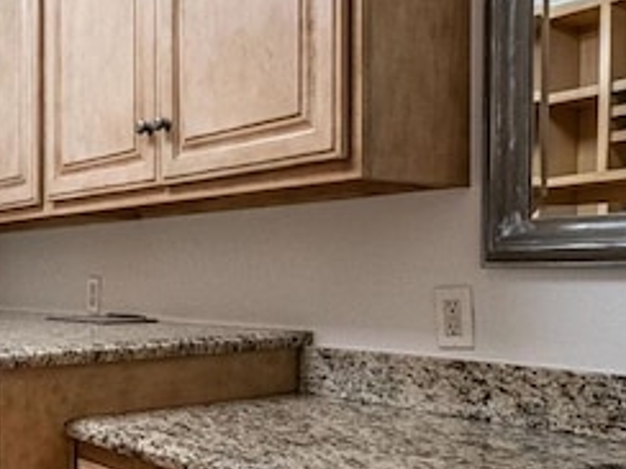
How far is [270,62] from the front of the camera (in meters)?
1.44

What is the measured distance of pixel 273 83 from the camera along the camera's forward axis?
1441mm

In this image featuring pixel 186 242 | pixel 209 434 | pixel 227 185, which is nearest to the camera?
pixel 209 434

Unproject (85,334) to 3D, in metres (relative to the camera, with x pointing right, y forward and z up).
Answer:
(-0.50, 1.73, -0.22)

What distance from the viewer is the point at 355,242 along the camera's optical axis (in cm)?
173

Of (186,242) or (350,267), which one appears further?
(186,242)

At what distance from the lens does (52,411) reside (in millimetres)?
1367

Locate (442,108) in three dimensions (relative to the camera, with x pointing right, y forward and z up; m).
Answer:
(0.21, 1.49, 0.21)

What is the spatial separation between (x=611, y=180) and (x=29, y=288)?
6.36ft

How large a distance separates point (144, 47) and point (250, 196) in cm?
38

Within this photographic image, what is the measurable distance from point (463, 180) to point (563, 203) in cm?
17

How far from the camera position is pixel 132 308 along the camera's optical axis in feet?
7.39

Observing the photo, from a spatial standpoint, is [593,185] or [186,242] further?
[186,242]

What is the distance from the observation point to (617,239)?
1.38 metres

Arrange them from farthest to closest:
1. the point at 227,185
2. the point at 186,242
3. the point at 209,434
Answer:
the point at 186,242 → the point at 227,185 → the point at 209,434

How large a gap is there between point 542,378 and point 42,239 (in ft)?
5.79

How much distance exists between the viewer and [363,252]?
1.71 meters

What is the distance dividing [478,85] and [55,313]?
5.13 ft

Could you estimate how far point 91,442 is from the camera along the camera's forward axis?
1328mm

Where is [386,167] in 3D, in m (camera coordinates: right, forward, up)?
(0.11, 1.39, 0.11)

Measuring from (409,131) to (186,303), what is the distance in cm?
89

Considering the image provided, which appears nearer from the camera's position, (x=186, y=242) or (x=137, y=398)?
(x=137, y=398)

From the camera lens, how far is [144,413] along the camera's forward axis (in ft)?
4.80
